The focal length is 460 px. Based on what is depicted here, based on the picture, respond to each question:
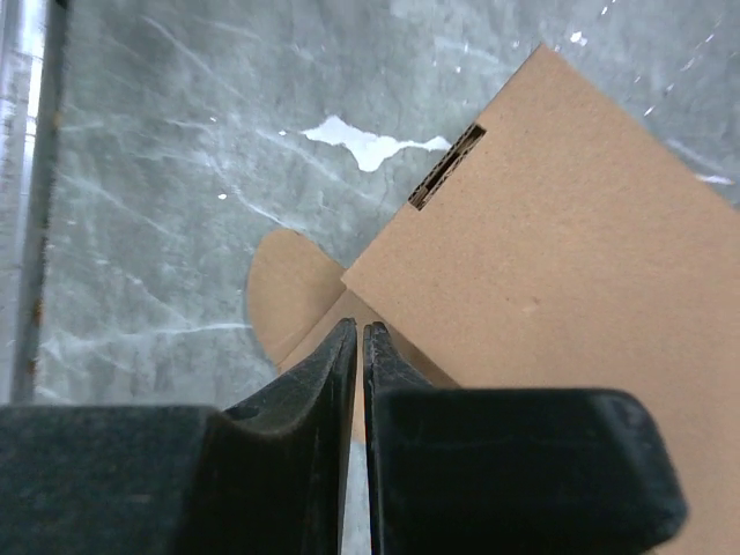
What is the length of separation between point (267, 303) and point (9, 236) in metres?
0.113

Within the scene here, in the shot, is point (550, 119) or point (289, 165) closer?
point (550, 119)

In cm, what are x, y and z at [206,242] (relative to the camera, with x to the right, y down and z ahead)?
(-7.1, -1.3, 18.7)

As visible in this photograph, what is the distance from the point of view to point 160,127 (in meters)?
0.186

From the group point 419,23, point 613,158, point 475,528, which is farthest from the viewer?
point 419,23

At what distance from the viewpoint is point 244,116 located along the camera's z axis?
0.606 ft

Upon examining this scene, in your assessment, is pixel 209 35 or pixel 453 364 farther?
pixel 209 35

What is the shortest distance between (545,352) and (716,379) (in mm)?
51

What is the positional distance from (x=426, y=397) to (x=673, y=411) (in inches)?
5.05

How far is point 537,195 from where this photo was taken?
0.131m

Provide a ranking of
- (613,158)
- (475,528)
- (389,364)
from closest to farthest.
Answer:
(475,528) → (389,364) → (613,158)

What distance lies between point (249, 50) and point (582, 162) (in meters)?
0.137

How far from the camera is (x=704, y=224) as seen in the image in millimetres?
130

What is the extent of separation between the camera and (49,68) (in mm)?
187

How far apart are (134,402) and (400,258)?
0.138 meters

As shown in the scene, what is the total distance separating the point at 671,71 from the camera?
0.589ft

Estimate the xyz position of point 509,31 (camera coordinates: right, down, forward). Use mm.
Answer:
(52, -97, 181)

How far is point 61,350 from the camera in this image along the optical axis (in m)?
0.190

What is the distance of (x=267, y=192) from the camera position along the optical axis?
0.185m

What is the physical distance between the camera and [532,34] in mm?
180

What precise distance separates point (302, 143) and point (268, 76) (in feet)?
0.100

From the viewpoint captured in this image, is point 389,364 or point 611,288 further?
point 611,288

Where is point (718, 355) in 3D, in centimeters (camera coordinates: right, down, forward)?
(9.9, 2.4, 13.1)
